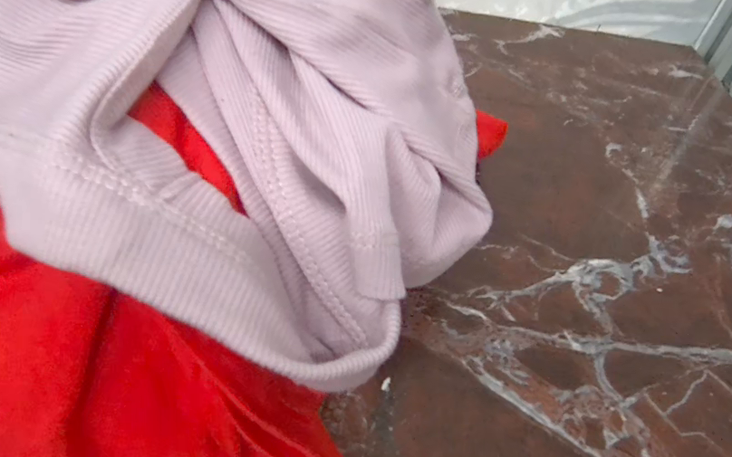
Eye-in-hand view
**Question:** Estimate how far the pale lilac-pink cloth at (x=157, y=23) lies from point (x=167, y=229) in the physical scene. Reply in plain English.
**Answer:** About 0.056 m apart.

**Question:** Quick one: the pale lilac-pink cloth at (x=157, y=23) or point (x=541, y=418), which is farther out from the camera? Reply in plain English.
**Answer:** Point (x=541, y=418) sits farther back.

**Question:** How far does point (x=500, y=105) lie from the point of view of this shot? Reply in plain English.
**Answer:** Looks like 0.346 m.

**Question:** what is distance of point (x=559, y=425) to the camera
Reply in plain English.
**Answer:** It's about 0.211 m away.

**Question:** Next, the distance between point (x=445, y=238) and point (x=541, y=418). Reply in plain English.
**Answer:** Estimated: 0.068 m.

**Question:** Ranking point (x=232, y=265) and point (x=445, y=238) by distance from the camera, which comes out farther? Reply in plain English.
**Answer:** Point (x=445, y=238) is farther.

**Question:** please estimate depth for point (x=167, y=229)
Reply in plain English.
**Answer:** Maybe 0.138 m.

